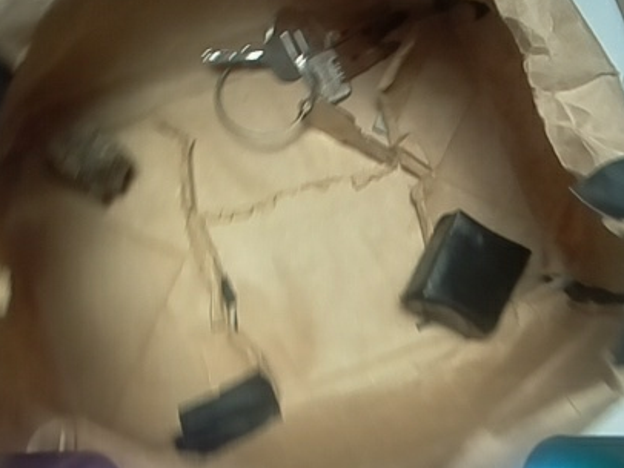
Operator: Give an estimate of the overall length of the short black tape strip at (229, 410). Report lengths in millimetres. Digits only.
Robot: 56
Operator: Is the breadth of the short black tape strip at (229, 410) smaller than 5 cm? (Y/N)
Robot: Y
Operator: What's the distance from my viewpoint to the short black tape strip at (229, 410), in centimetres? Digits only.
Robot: 25.0
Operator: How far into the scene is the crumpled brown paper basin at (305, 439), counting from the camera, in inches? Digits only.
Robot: 9.3
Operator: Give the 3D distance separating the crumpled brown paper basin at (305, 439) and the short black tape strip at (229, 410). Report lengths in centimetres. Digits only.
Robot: 4.1
